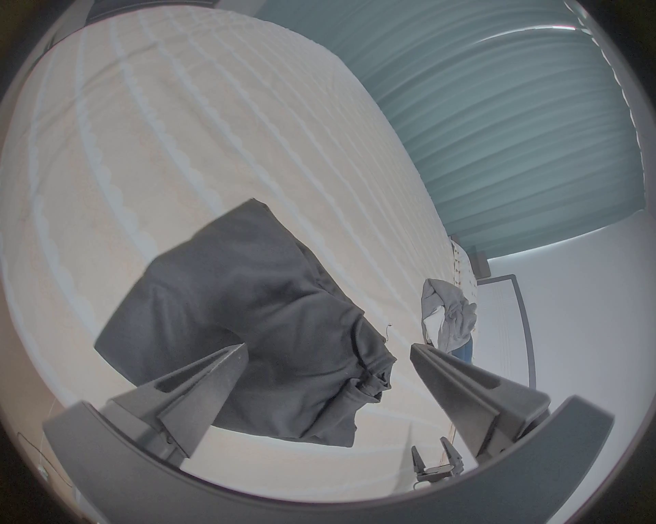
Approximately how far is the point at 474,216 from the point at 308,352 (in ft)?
5.65

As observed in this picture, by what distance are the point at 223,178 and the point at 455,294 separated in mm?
629

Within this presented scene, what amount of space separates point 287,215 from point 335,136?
10.55 inches

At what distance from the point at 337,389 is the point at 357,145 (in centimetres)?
52.6

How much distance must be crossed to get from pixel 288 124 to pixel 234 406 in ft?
1.27

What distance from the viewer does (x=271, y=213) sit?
19.4 centimetres

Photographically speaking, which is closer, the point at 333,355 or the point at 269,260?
the point at 269,260

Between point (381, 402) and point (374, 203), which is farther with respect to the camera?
point (374, 203)

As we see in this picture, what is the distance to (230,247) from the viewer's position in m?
0.15

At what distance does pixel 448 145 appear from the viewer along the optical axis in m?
1.00

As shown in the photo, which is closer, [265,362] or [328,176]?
[265,362]

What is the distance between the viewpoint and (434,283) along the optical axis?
0.49 meters

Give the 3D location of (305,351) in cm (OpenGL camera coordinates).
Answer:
(-2.2, -9.3, -17.3)

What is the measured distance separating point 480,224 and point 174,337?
1.88 meters

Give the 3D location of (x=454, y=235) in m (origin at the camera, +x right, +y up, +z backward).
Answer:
(1.182, 0.248, -1.420)

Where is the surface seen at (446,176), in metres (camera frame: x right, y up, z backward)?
(0.945, 0.674, -1.150)

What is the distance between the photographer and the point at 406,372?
1.109 feet

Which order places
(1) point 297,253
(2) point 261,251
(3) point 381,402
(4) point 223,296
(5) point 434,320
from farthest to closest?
(5) point 434,320
(3) point 381,402
(1) point 297,253
(2) point 261,251
(4) point 223,296

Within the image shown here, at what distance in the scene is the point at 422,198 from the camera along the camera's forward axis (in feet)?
2.73

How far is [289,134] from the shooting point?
9.88 inches

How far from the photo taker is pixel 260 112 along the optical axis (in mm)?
217

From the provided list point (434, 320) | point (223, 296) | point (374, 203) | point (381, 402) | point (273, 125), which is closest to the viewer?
point (223, 296)

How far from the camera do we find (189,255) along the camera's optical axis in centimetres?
12.1
